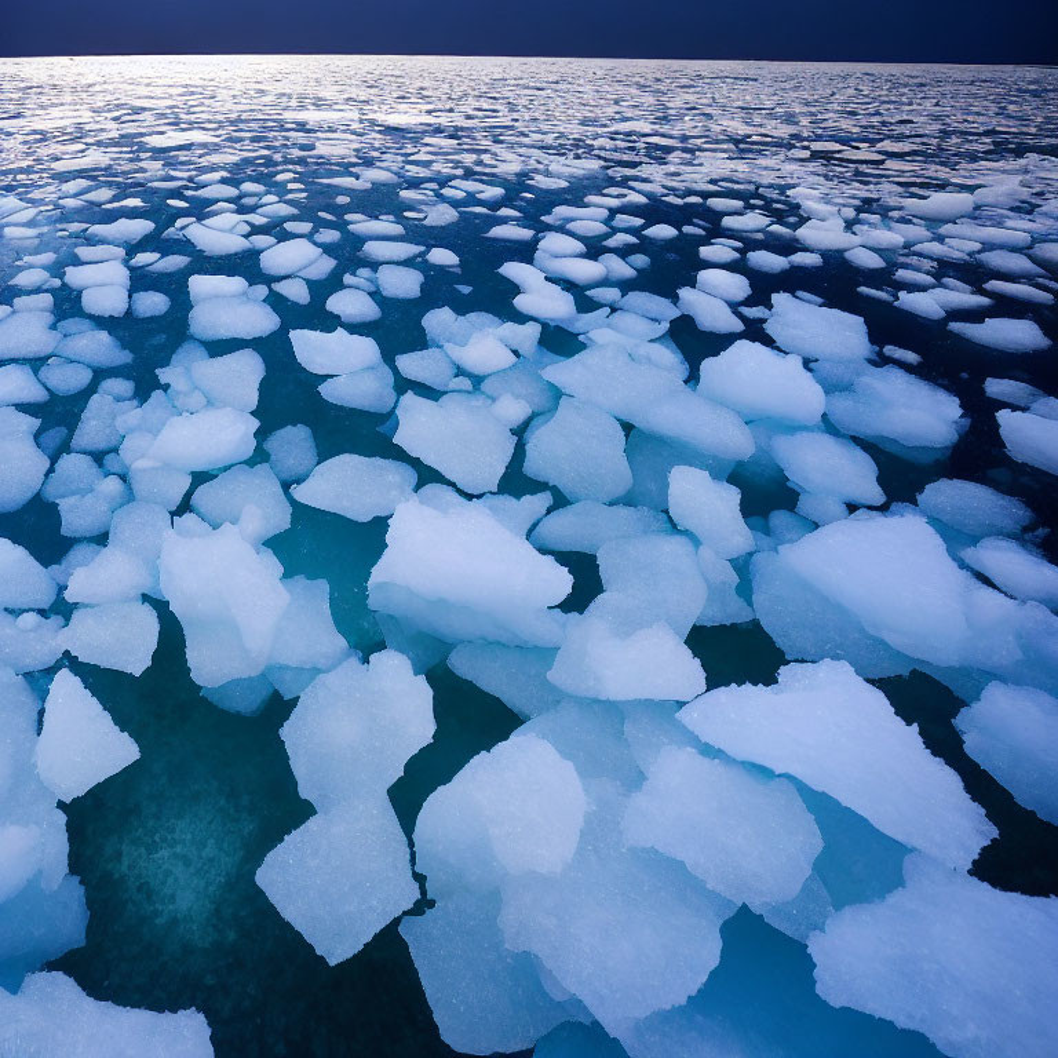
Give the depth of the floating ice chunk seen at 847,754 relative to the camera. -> The camera is 1.66 metres from the floating ice chunk seen at 847,754.
